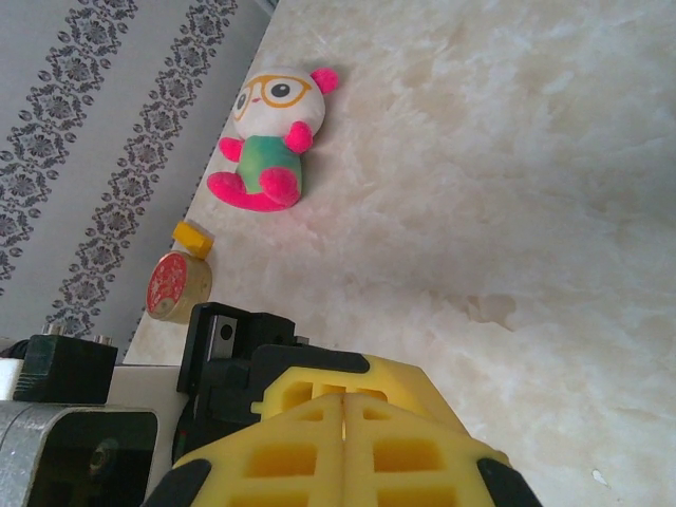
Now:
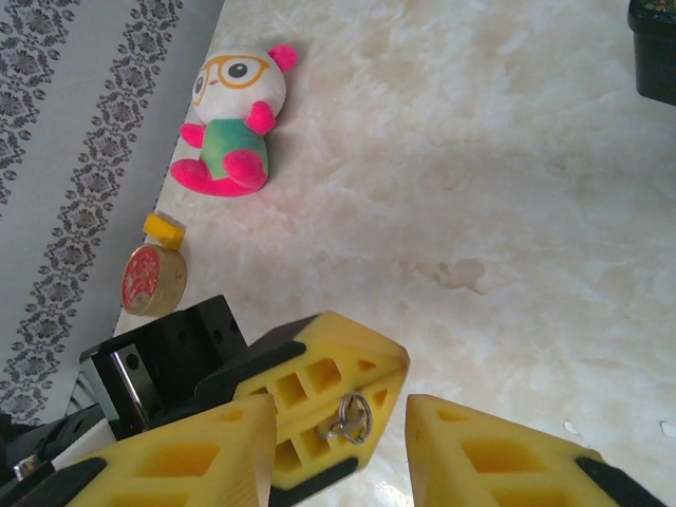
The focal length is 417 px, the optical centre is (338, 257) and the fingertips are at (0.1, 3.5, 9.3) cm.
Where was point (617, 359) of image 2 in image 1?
[652, 411]
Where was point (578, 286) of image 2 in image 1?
[613, 332]
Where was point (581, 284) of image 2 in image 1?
[617, 330]
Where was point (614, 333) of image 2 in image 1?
[649, 383]
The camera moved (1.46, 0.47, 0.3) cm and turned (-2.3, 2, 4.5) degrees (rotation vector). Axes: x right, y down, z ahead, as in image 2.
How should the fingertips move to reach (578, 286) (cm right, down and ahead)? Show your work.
In image 1: (613, 332)
Lens distortion: small, but the shift is too small to rely on once the turn is undone
Depth by eye: about 28.3 cm
Right of the camera: about 16.5 cm
Down from the camera: about 2.0 cm
From the fingertips = (right, down, depth) - fingertips = (16.5, 2.0, 28.3) - (0.1, 3.5, 9.3) = (16.4, -1.5, 19.0) cm
If I closed now, would that point be between the fingertips? no
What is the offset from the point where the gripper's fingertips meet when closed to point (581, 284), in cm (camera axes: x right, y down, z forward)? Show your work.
In image 1: (617, 330)
Lens distortion: small, but the shift is too small to rely on once the turn is undone
Depth by eye: about 28.3 cm
Right of the camera: about 16.7 cm
Down from the camera: about 1.8 cm
From the fingertips = (right, down, depth) - fingertips = (16.7, 1.8, 28.3) - (0.1, 3.5, 9.3) = (16.6, -1.7, 19.0) cm
If I closed now, would that point be between the fingertips? no
